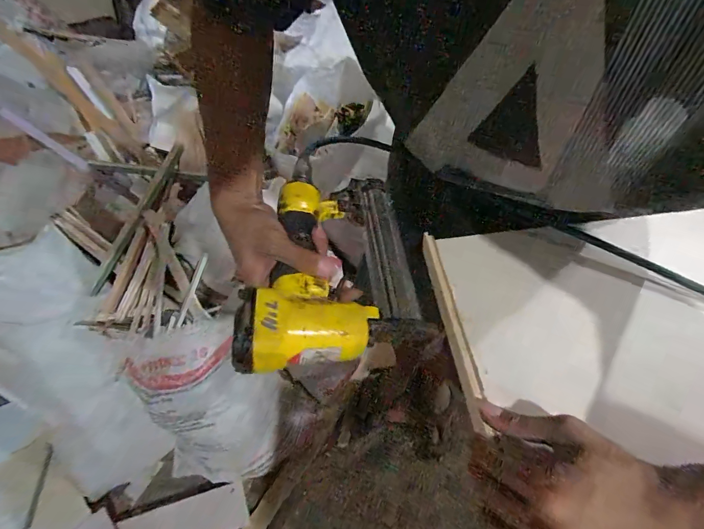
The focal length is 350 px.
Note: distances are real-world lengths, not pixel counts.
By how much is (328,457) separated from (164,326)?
62.2 cm

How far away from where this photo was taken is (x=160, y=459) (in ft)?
3.270

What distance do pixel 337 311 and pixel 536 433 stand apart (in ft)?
0.565

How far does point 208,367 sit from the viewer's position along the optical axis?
0.763 m

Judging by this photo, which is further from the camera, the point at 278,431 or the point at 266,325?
the point at 278,431

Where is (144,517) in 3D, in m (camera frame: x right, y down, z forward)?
(-0.540, 0.659, 0.914)

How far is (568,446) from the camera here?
0.236 meters

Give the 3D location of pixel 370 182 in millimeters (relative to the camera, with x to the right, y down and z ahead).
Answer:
(23, -100, 428)

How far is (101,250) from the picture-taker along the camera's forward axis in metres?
0.869

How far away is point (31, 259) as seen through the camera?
79.7cm

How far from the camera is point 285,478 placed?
983 mm

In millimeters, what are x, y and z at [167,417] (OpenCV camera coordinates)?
(-410, 340, 781)

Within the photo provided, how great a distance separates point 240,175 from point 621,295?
1.297 ft

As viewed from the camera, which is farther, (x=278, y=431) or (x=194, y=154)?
(x=278, y=431)

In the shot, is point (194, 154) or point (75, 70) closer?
point (194, 154)

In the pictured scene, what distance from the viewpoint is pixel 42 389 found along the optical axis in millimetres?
847

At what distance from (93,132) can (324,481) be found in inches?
42.99

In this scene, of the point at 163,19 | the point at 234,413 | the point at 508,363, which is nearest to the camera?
the point at 508,363

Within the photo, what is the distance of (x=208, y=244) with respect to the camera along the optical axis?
0.794 meters

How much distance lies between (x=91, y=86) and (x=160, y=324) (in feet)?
2.210

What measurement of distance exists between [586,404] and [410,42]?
358 millimetres

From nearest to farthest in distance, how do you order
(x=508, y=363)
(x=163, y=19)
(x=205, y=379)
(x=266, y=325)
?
1. (x=266, y=325)
2. (x=508, y=363)
3. (x=205, y=379)
4. (x=163, y=19)

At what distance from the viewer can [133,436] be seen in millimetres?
908
